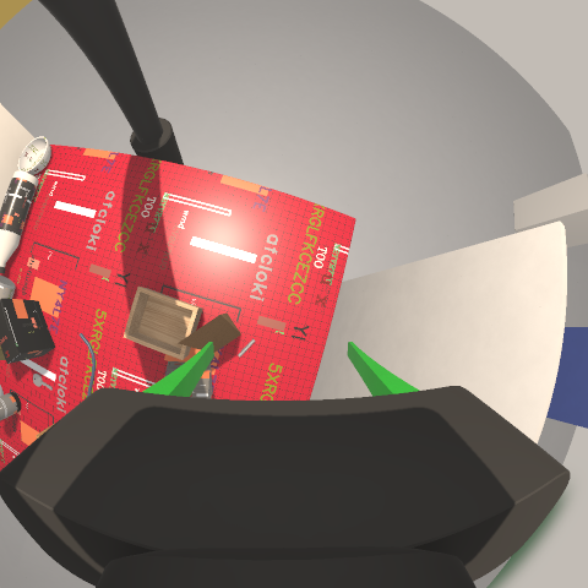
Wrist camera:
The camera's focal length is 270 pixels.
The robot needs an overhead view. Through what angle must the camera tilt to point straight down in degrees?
Roughly 12 deg

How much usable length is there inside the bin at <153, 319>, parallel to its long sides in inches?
Roughly 3.6 in

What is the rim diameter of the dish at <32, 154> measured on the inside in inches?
Roughly 3.4 in

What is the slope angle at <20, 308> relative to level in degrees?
Roughly 90 deg

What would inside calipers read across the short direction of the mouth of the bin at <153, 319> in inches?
Roughly 2.8 in

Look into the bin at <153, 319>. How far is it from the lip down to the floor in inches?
Roughly 1.9 in

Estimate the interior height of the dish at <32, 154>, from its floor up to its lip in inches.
Roughly 1.3 in

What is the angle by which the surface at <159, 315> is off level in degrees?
Roughly 0 deg

